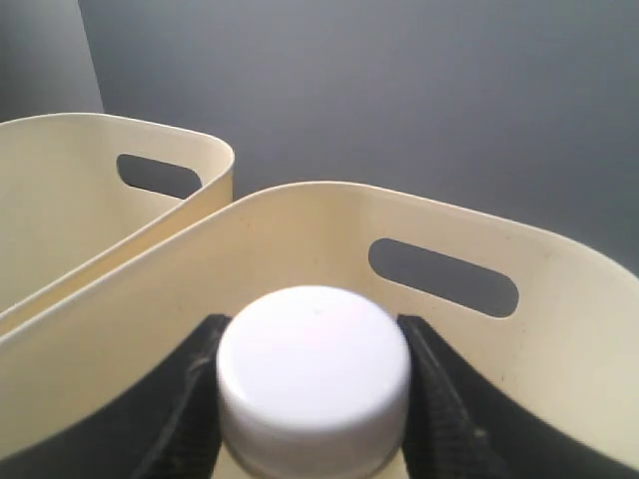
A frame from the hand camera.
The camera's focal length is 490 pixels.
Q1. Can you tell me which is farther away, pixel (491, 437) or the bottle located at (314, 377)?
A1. bottle located at (314, 377)

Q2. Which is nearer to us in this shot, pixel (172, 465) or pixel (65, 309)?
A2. pixel (172, 465)

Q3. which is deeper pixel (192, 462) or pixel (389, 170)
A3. pixel (389, 170)

